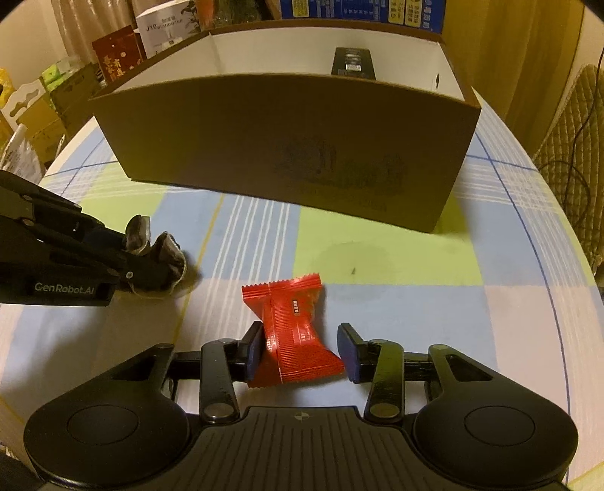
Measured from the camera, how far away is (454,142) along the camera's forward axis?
0.462 ft

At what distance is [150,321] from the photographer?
18.5 centimetres

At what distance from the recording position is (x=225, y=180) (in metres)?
0.240

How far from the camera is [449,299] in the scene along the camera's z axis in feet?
0.593

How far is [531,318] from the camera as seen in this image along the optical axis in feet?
0.535

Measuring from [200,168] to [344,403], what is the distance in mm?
222

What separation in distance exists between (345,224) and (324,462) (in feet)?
0.644

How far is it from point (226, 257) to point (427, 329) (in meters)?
0.156

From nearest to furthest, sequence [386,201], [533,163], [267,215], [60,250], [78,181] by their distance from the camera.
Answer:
[60,250] < [386,201] < [267,215] < [533,163] < [78,181]

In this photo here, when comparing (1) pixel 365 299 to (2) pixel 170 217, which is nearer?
(1) pixel 365 299

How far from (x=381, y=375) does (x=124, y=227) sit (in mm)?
272

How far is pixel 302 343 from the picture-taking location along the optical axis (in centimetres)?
12.6

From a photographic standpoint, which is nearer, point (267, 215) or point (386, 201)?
point (386, 201)

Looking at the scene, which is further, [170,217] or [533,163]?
[533,163]

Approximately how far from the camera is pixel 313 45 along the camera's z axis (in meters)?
0.302

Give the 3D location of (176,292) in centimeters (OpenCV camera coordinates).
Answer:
(-9.4, 2.4, 19.8)

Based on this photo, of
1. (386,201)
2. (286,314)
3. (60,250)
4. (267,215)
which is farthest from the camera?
(267,215)

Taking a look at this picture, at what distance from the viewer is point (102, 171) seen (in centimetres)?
31.0

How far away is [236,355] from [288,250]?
0.417 ft

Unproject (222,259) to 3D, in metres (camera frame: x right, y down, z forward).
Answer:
(-0.061, -0.002, 0.213)

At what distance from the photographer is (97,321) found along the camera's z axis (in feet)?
0.606

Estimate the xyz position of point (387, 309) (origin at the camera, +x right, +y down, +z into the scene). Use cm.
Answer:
(5.7, 3.2, 18.2)

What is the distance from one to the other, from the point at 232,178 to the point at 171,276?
10.2 centimetres
